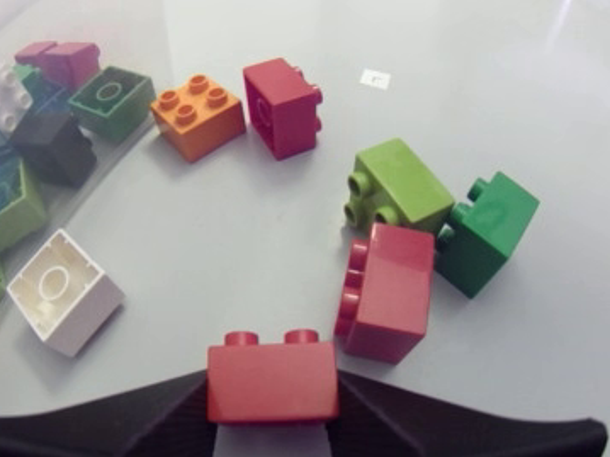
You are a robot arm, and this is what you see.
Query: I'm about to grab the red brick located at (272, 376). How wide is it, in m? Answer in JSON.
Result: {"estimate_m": 0.02}
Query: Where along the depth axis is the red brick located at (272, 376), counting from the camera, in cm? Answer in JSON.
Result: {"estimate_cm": 9}
